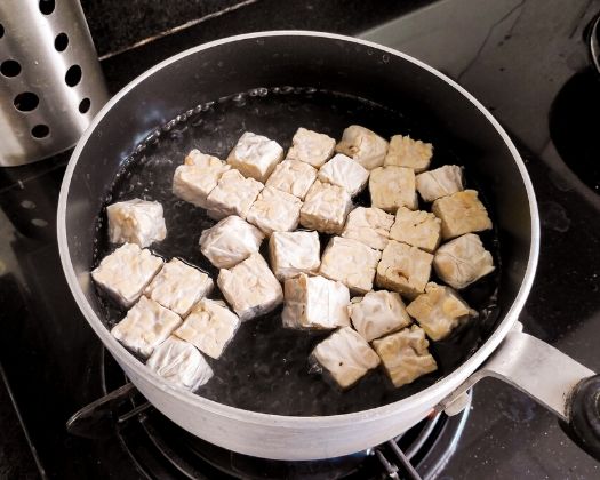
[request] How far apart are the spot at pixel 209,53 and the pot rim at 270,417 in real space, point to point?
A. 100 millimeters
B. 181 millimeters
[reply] B.
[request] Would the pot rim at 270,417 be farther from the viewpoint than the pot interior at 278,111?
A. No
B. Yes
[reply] A.
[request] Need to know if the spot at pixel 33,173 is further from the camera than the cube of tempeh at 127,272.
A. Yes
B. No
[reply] A.
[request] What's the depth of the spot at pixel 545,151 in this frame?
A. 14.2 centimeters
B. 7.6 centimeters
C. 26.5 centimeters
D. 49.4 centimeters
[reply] D.
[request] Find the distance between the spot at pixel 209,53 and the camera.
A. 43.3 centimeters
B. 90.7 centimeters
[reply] A.
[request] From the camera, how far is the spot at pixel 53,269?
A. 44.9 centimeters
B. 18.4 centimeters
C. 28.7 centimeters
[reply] A.
